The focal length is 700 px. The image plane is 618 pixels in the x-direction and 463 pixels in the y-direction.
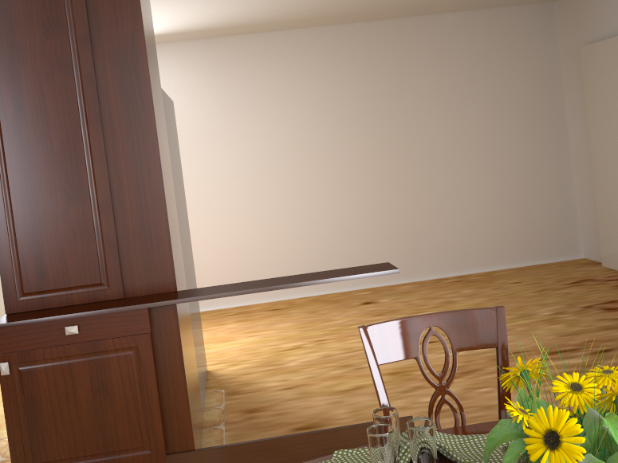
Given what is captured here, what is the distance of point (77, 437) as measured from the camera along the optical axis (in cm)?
292

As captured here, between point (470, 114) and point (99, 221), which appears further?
point (470, 114)

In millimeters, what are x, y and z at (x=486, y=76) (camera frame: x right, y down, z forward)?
(1662, -1461, 6583)

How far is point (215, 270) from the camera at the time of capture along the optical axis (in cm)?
647

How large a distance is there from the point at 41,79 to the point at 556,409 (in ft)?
8.49

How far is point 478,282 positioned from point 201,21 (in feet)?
10.7

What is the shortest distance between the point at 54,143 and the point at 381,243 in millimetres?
4110

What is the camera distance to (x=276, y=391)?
4099 millimetres

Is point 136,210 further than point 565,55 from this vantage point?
No

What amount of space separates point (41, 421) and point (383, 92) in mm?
4508

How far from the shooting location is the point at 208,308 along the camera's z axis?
6.50 meters

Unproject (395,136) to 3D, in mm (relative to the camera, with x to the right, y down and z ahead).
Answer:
(808, -884, 6539)

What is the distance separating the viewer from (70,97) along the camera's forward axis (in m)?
2.93

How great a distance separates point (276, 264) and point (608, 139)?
3.07 m

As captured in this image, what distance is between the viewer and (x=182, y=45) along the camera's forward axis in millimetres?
6218

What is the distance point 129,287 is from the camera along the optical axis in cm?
307

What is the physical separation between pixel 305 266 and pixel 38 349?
12.6ft

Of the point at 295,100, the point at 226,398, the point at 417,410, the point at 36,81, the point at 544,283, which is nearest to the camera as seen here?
the point at 36,81

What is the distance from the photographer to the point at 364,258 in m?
6.62

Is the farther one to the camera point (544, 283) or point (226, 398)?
point (544, 283)

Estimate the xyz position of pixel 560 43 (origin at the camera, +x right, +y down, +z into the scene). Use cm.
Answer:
(238, -178, 664)

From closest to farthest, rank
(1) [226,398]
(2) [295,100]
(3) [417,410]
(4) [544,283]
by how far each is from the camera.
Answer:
(3) [417,410]
(1) [226,398]
(4) [544,283]
(2) [295,100]

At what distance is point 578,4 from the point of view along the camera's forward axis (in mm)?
6211
